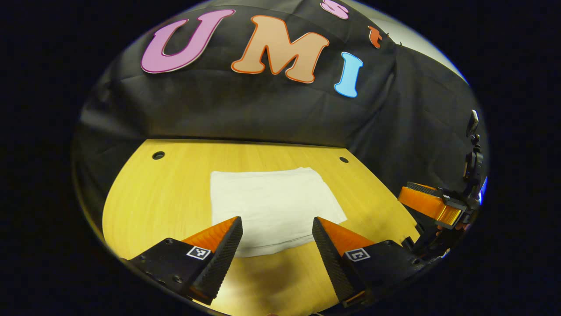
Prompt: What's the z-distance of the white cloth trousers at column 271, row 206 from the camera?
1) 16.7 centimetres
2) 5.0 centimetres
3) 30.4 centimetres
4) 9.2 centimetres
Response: 3

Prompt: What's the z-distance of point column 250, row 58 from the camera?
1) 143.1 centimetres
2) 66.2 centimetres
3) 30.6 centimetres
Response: 3

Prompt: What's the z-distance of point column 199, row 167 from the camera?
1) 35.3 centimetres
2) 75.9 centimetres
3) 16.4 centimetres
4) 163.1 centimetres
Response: 1

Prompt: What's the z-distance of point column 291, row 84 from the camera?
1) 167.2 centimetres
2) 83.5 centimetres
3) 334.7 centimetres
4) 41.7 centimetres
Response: 4

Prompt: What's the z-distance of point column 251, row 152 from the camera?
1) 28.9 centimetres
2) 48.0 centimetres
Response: 2

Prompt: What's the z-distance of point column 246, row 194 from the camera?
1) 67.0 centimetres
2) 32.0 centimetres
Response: 2

